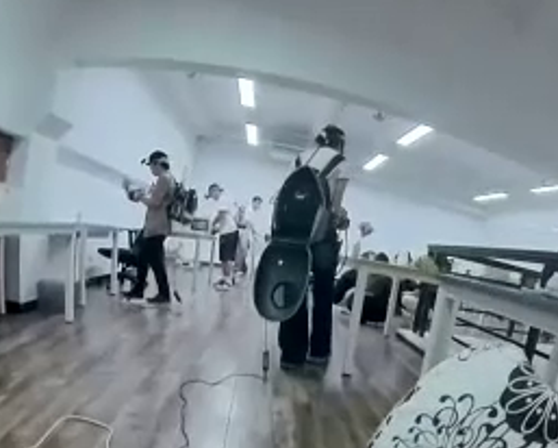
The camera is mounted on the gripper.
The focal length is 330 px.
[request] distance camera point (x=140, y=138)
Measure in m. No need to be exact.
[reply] 5.34 m or so.
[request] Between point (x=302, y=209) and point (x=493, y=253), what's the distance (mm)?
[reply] ~1397 mm
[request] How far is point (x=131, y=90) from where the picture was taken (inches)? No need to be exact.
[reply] The camera is 189 in from point (x=131, y=90).
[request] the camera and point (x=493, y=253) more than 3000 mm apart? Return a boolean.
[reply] False
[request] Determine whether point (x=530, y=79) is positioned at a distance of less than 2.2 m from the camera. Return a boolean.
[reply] False
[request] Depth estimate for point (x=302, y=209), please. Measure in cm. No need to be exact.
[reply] Close to 198 cm.
